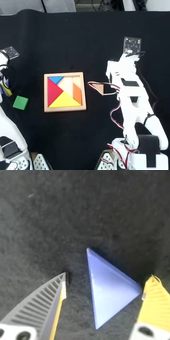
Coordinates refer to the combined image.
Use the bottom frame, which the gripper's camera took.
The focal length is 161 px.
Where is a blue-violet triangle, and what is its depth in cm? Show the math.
Position in the image: (110, 288)
Endpoints: (91, 288), (138, 283)
Span in pixels = √((138 - 91)² + (288 - 283)²) = 47 px
Real span ≈ 3.3 cm
Distance from the camera = focal length × real span / span in pixels = 161 × 3.3 / 47 = 11.3 cm
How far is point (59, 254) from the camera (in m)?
0.11
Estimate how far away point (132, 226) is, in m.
0.10
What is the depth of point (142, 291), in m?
0.12
